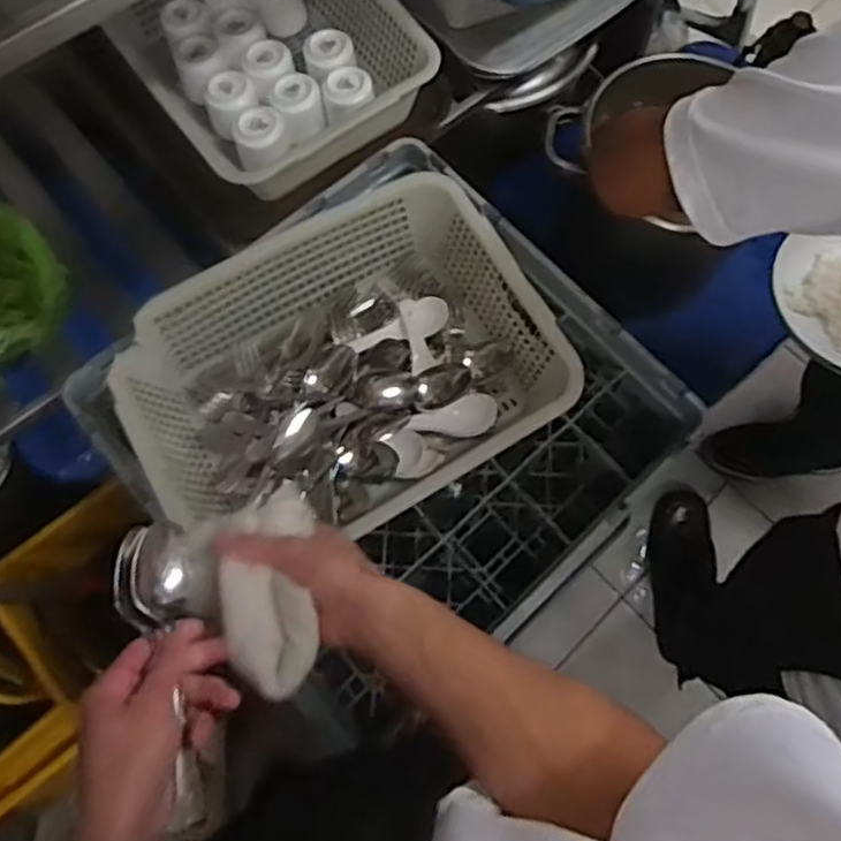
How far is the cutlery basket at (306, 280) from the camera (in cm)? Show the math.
Edges: (147, 477), (524, 274)
Physical span ≈ 43.4 cm
Span in the image = sqrt((524 - 147)^2 + (477 - 274)^2) = 428 px
Focal length ≈ 800 px
Distance from the camera = focal length * physical span / span in the image = 800 * 43.4 / 428 = 81.1 cm
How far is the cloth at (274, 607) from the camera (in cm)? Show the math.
Edges: (273, 492), (279, 702)
Physical span ≈ 15.6 cm
Span in the image = sqrt((279 - 273)^2 + (702 - 492)^2) = 210 px
Distance from the camera = focal length * physical span / span in the image = 800 * 15.6 / 210 = 59.4 cm
